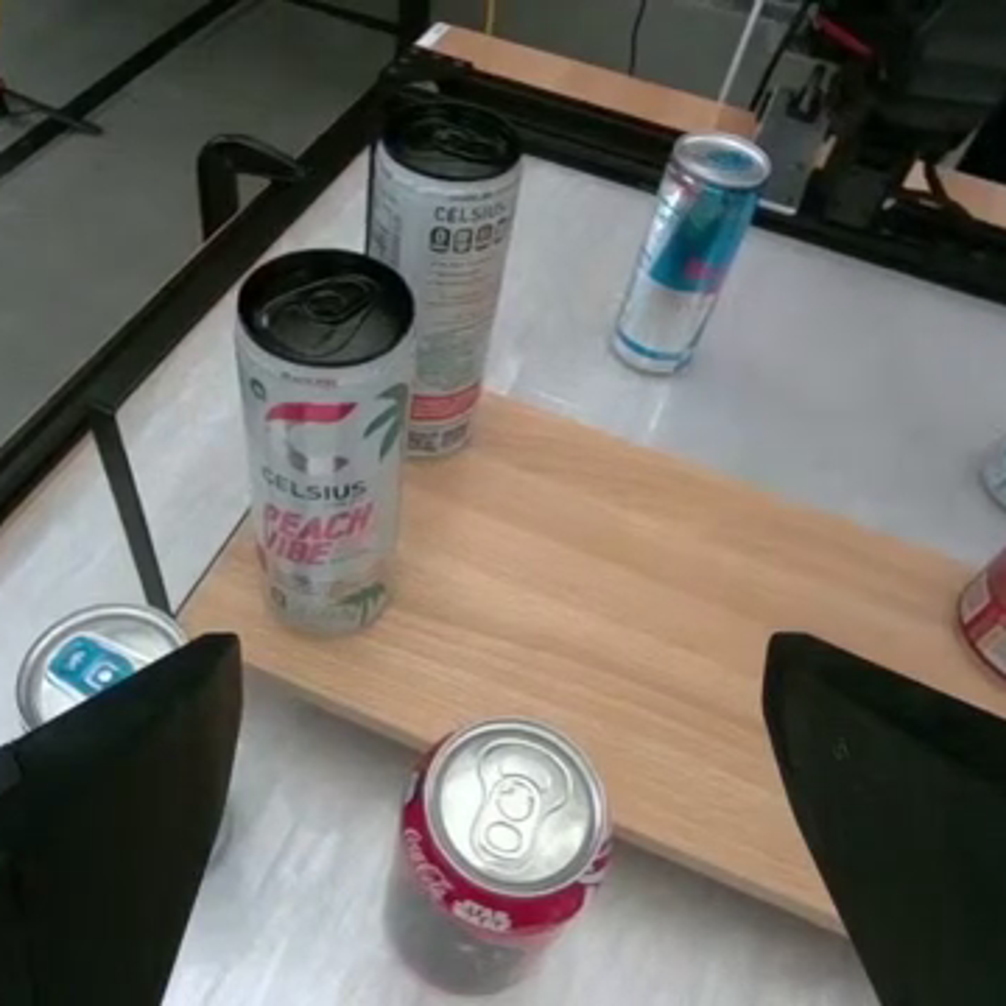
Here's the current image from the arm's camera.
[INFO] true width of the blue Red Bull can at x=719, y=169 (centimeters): 5
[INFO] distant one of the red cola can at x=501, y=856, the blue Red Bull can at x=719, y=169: blue Red Bull can
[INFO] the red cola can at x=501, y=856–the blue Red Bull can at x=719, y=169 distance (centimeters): 38
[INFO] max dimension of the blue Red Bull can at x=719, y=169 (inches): 6
